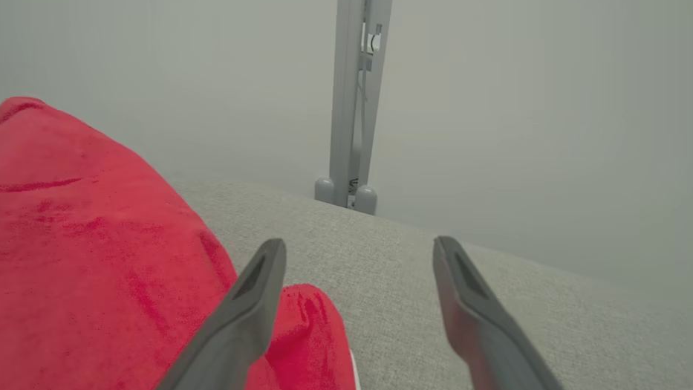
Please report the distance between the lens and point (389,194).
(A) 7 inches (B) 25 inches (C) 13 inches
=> (B) 25 inches
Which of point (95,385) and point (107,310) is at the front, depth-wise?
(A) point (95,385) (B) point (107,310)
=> (A) point (95,385)
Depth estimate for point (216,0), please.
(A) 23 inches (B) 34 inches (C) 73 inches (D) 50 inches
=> (A) 23 inches
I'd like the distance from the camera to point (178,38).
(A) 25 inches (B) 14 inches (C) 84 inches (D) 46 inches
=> (A) 25 inches
